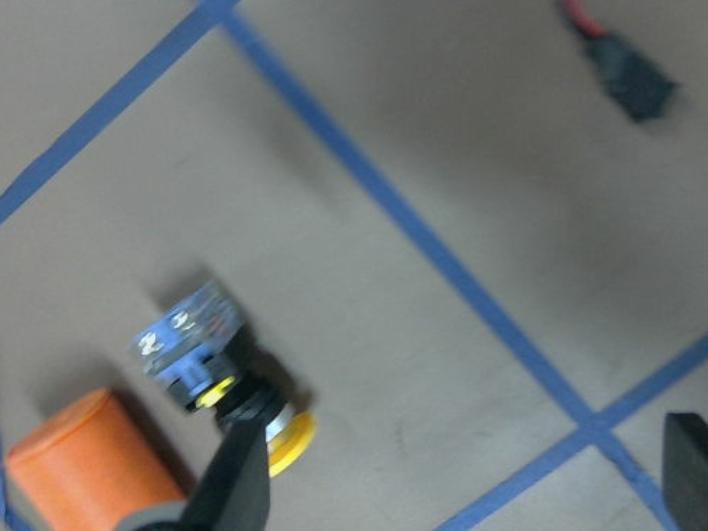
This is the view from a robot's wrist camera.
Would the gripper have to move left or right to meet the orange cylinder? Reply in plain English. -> Hmm, left.
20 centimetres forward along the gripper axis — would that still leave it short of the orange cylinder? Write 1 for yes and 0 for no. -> 0
